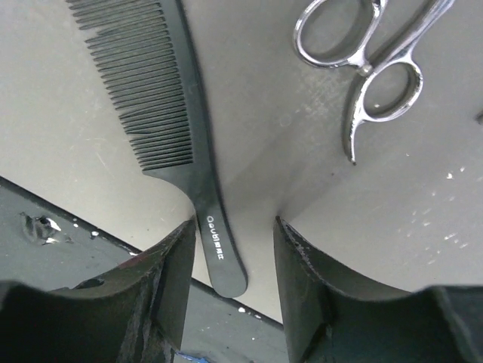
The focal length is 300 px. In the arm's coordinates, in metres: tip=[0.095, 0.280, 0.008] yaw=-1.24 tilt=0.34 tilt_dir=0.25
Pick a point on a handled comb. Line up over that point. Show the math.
Handled comb: at (170, 113)
Spot straight below the gripper: (234, 223)
Gap right in the image ≈ -0.026 m
Gap up in the image ≈ 0.057 m
Image right, in the arm's axes = (cos(yaw), sin(yaw)) = (cos(-1.24), sin(-1.24)) = (0.325, -0.946)
Image up, in the arm's axes = (-sin(yaw), cos(yaw)) = (0.946, 0.325)
Move = gap right × image right + gap up × image up = -0.026 × (0.325, -0.946) + 0.057 × (0.946, 0.325) = (0.045, 0.043) m
New position = tip + move = (0.095, 0.280) + (0.045, 0.043) = (0.140, 0.323) m
Distance to move = √(0.045² + 0.043²) = 0.062 m
Lined up before moving (within 0.02 m)? 0.062 ≥ 0.02, so no
